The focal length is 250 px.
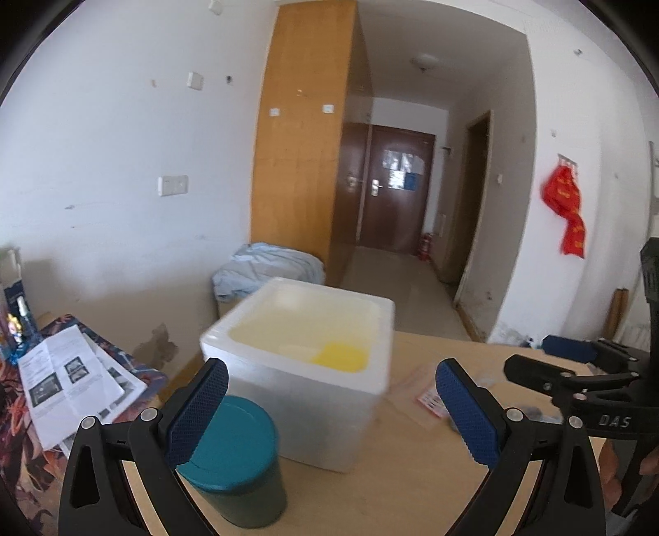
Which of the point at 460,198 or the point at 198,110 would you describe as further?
the point at 460,198

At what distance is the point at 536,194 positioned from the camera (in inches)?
44.84

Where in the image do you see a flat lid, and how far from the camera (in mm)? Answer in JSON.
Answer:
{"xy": [237, 458], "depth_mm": 134}

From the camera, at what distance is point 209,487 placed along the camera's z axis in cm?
10.8

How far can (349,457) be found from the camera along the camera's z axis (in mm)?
229

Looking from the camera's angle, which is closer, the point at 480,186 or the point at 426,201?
the point at 480,186

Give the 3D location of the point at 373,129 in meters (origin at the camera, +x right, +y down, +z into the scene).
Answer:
(0.674, -2.466, 3.380)

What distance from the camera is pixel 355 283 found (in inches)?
106.83

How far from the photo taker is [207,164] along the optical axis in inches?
42.95

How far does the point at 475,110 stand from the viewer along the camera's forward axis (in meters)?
1.950

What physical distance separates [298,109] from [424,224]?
3.017m

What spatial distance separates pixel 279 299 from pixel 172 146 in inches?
39.18

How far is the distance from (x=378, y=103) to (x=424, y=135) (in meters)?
0.892

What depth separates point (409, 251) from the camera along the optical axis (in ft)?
13.246

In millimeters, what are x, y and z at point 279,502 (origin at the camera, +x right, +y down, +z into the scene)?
(-50, 208, 176)

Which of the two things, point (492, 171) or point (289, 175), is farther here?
point (492, 171)

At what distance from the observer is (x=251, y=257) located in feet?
5.229

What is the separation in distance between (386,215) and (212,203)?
3144 mm
